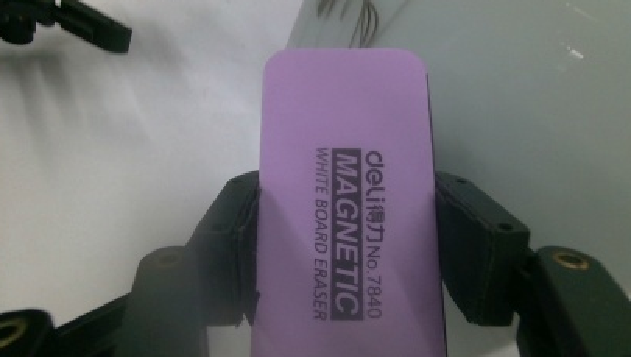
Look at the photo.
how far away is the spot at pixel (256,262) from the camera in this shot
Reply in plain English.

Seen from the camera, the spot at pixel (256,262) lies at a depth of 88 millimeters.

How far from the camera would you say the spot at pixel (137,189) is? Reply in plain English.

The estimated depth of the spot at pixel (137,189) from the camera is 235 millimeters.

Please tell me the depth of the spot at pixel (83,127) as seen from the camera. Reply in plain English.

Looking through the camera, the spot at pixel (83,127) is about 264 millimeters away.

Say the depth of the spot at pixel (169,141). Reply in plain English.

The spot at pixel (169,141) is at a depth of 261 millimeters.

